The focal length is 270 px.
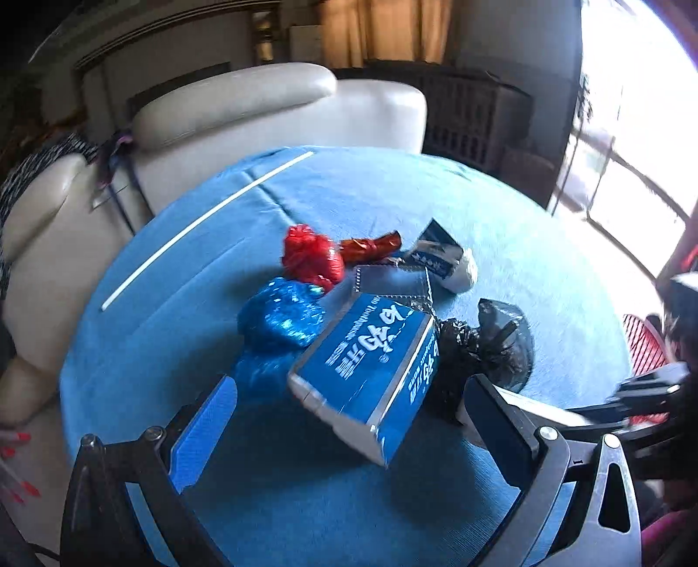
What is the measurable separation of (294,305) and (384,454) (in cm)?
13.6

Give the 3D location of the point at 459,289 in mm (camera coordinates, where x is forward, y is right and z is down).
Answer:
(283, 125, -11)

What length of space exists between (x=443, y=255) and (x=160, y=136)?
63.4cm

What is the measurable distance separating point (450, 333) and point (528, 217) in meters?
0.387

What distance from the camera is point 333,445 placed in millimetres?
193

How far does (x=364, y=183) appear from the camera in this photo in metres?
0.480

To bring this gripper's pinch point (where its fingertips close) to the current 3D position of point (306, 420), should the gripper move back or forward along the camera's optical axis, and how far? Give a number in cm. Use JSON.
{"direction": "forward", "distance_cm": 7.7}

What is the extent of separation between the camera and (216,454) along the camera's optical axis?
18.3 centimetres

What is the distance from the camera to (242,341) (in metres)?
0.260

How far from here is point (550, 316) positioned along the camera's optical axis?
0.872 ft

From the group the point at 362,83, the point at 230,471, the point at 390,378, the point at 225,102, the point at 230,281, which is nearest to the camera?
the point at 390,378

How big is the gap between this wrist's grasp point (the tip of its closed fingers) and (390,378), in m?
0.025

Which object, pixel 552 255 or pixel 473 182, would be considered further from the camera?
pixel 473 182

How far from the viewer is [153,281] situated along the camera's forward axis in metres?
0.326

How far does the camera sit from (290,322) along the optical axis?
21.4 centimetres

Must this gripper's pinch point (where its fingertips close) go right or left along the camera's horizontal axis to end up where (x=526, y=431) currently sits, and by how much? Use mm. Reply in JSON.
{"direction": "right", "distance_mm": 56}

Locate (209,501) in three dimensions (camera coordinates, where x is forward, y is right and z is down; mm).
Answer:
(153, -116, 169)

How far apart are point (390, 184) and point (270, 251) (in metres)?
0.272

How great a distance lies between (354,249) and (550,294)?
27.2cm

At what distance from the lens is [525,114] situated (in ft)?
4.554

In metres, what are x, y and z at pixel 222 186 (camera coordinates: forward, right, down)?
(0.514, -0.282, -0.253)

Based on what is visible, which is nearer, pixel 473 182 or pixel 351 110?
pixel 473 182

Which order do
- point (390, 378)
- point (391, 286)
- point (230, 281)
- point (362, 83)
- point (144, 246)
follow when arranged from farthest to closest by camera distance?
point (362, 83), point (144, 246), point (230, 281), point (391, 286), point (390, 378)

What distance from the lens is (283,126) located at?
0.577m

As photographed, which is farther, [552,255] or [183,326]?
[552,255]

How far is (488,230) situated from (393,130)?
551 millimetres

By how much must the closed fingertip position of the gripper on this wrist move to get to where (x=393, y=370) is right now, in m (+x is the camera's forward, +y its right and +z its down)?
(0.011, 0.025, 0.004)
